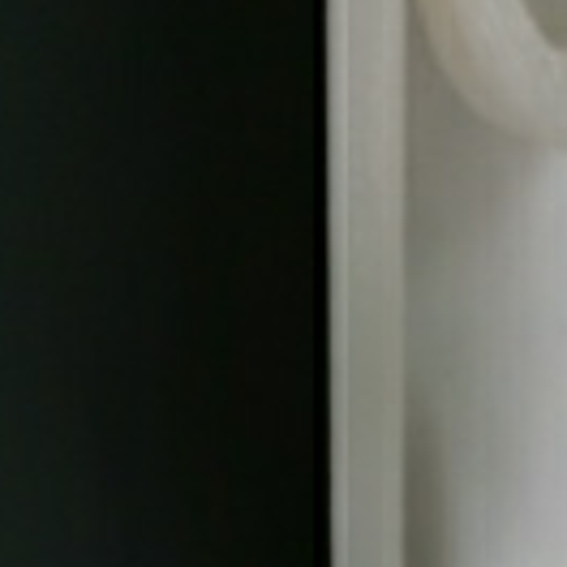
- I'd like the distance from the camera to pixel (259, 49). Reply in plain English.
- Seen from the camera, pixel (259, 49) lies at a depth of 0.096 m.
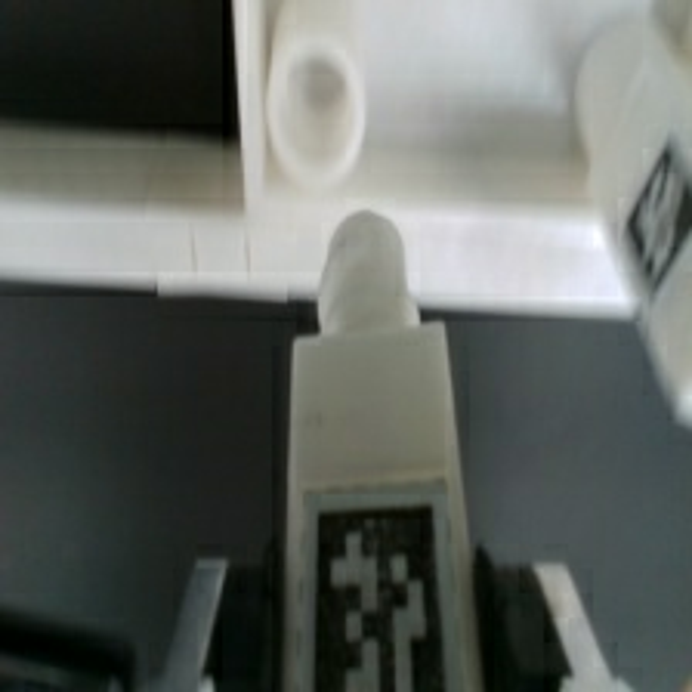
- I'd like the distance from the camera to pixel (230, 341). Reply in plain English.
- Seen from the camera, pixel (230, 341) lies at a depth of 0.243 m.
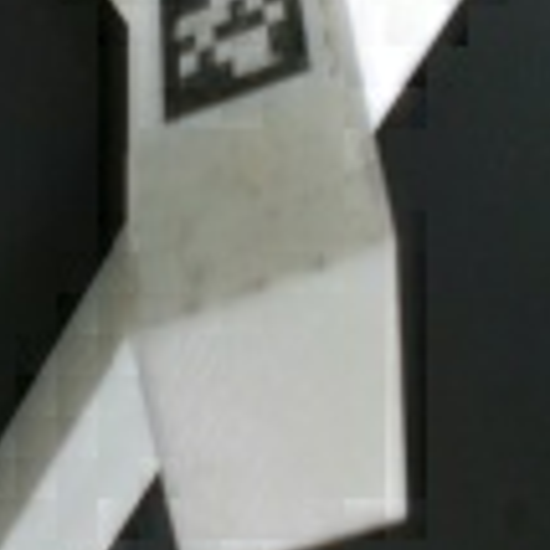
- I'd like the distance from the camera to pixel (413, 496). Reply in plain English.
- Seen from the camera, pixel (413, 496) lies at a depth of 0.253 m.
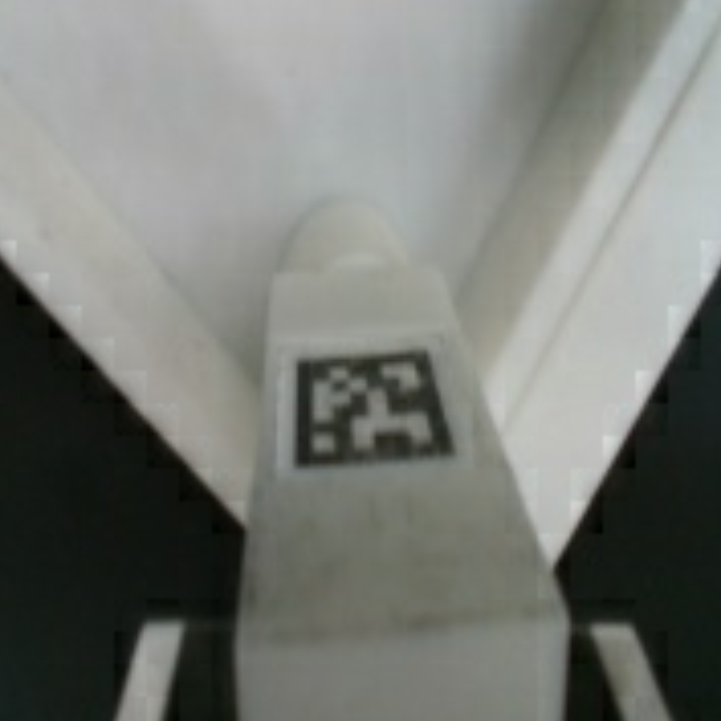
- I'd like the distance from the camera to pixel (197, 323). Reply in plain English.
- Seen from the camera, pixel (197, 323) lies at a depth of 0.142 m.
